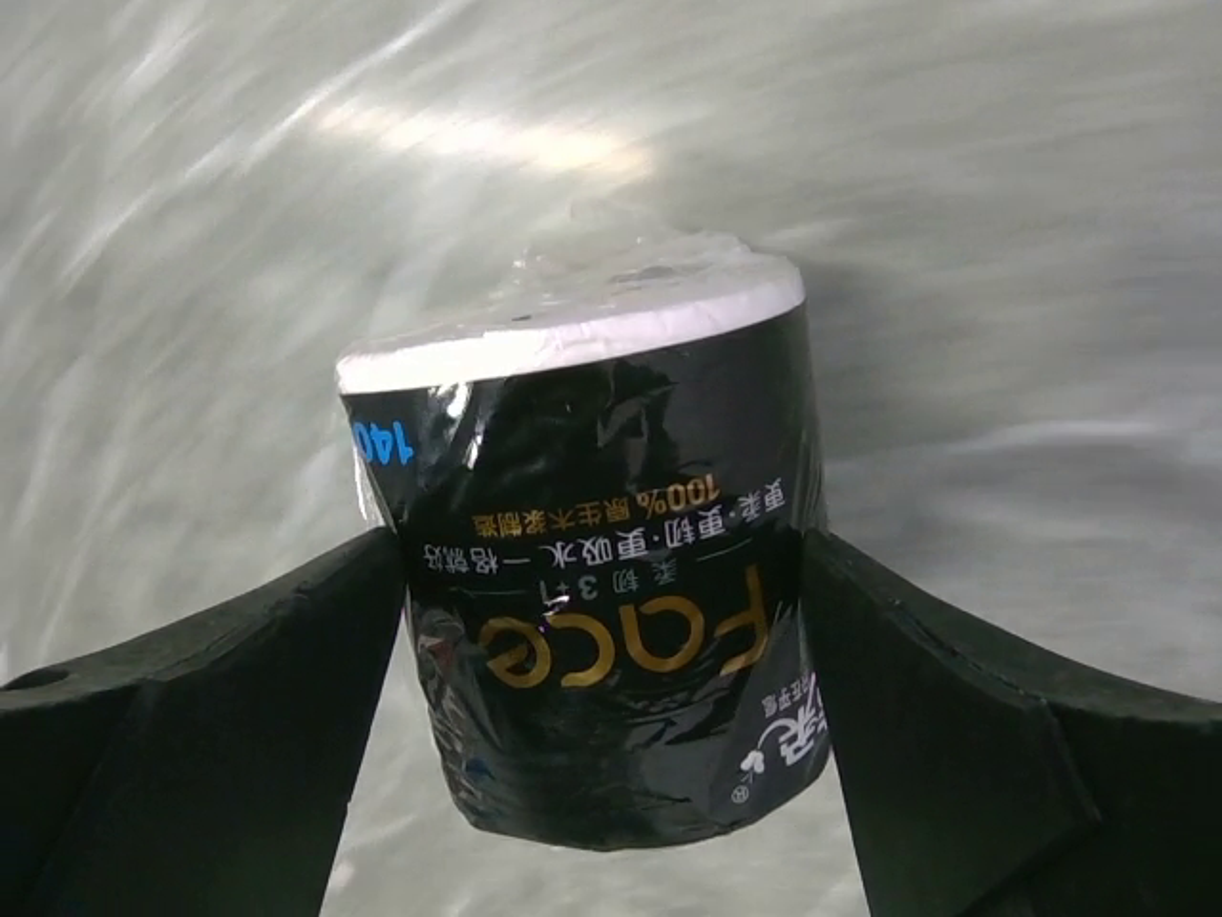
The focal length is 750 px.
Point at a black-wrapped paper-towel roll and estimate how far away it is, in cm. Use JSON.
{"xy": [596, 476], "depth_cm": 12.7}
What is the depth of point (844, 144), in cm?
18.7
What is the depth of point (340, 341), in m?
0.239
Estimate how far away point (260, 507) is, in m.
0.267
